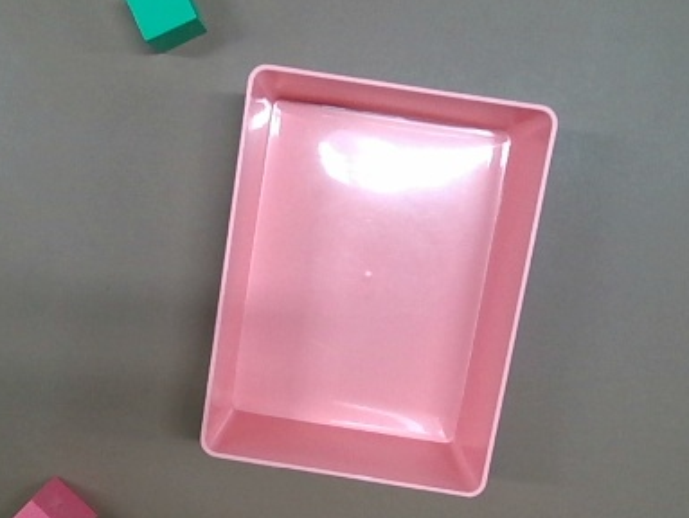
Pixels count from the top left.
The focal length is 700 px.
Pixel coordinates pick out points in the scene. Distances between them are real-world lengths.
Prompt: How far off is the spot at pixel <119, 479> from the spot at pixel <304, 53>?
Response: around 45.0 cm

Prompt: How far off is the spot at pixel <565, 434> from the spot at pixel <560, 74>?
Response: around 33.5 cm

Prompt: How far off is the spot at pixel <166, 110> from the spot at pixel <38, 74>?
Response: around 12.4 cm

Prompt: How far back from the lens is the spot at pixel <166, 110>?
Response: around 64.4 cm

Prompt: What's the range from the camera to the spot at pixel <119, 479>?
Response: around 67.4 cm

Prompt: Estimate how far from the lens the spot at pixel <38, 74> is.
Response: around 64.0 cm

Prompt: Guess how far the spot at pixel <304, 53> is from the lens.
Response: around 64.0 cm

Prompt: How far back from the lens is the spot at pixel <560, 74>?
Response: around 64.3 cm

